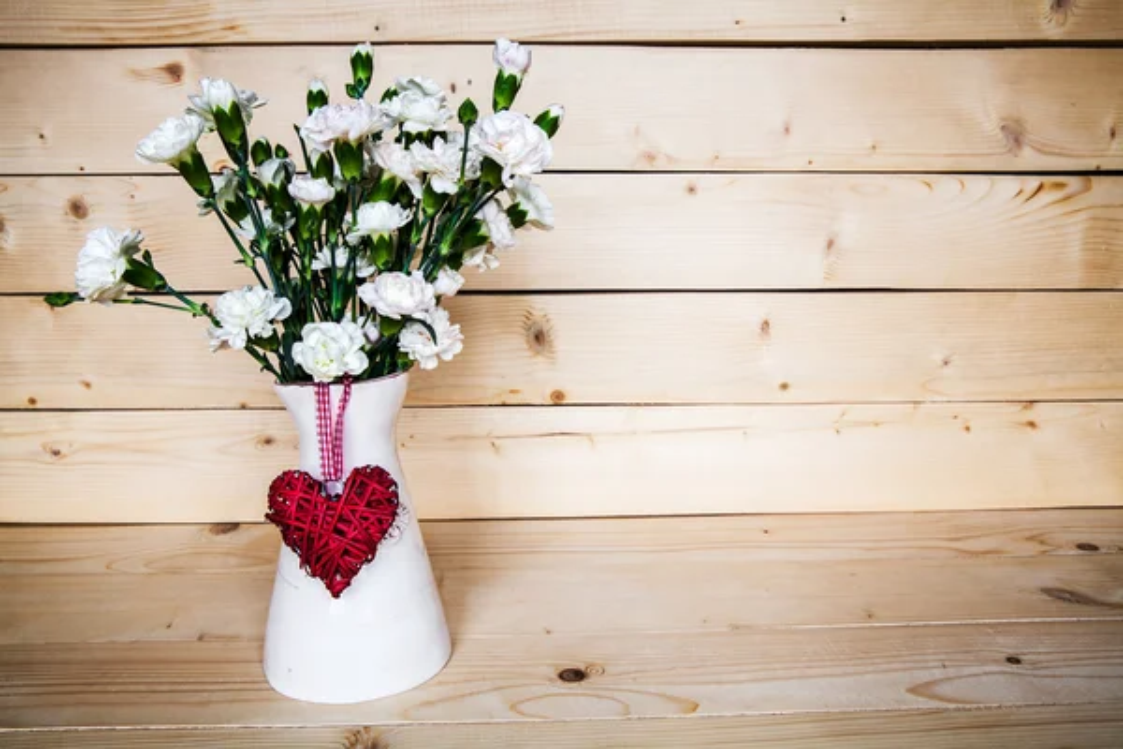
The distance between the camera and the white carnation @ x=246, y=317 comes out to 91.5 centimeters.
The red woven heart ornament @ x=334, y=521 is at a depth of 92.9 centimeters.
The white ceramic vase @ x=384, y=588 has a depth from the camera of 97.9 centimeters.
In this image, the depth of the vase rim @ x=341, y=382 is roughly 94.1 centimeters.
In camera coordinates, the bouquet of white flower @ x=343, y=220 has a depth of 97.5 centimeters.
